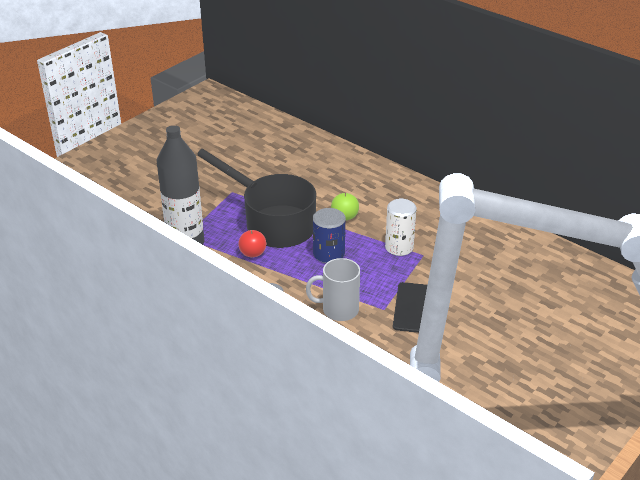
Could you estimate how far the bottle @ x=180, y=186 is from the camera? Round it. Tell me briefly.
2.1 m.
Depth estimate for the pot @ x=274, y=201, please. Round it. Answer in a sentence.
That's 2.3 m.
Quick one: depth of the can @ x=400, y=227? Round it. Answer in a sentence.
It's 2.2 m away.
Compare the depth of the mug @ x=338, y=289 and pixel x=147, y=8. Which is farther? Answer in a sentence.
Pixel x=147, y=8 lies farther out.
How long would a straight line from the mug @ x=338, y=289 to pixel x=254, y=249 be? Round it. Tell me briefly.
Estimated: 0.3 m.
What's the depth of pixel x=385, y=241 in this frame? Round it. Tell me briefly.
Somewhere near 2.2 m.
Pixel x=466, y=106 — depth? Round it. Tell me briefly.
Looks like 2.3 m.
